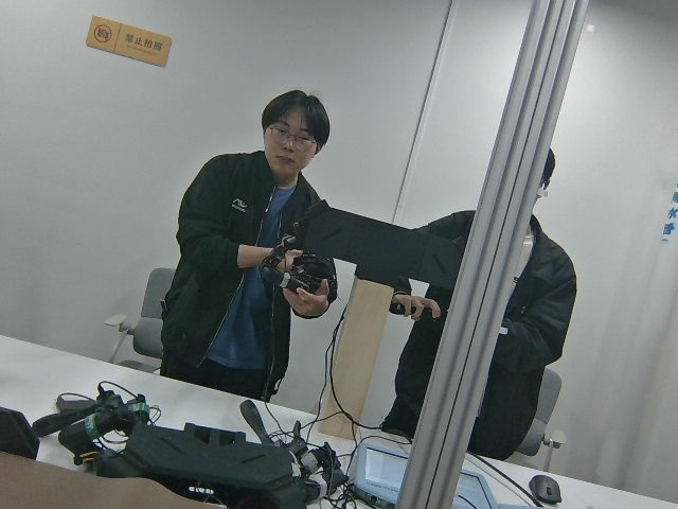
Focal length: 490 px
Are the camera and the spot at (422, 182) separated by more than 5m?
No
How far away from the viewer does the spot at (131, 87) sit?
Close to 2.37m.
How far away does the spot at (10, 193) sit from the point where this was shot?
Close to 2.37m.
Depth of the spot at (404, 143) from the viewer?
Around 2.42m.
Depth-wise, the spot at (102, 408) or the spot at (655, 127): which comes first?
The spot at (102, 408) is closer.
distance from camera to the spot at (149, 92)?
Around 2.38m.
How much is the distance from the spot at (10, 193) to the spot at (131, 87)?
Around 0.78m.
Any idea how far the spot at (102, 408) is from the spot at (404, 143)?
It comes to 1.92m.
